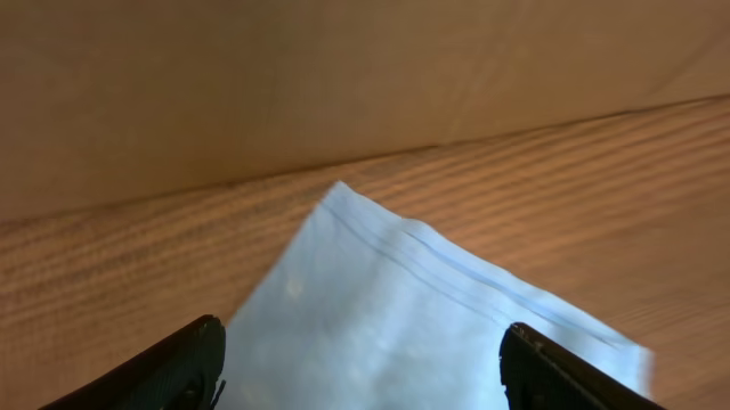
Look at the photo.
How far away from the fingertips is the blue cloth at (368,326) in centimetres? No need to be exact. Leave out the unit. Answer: 9
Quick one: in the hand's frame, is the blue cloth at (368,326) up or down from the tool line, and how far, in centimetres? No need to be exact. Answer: down: 6
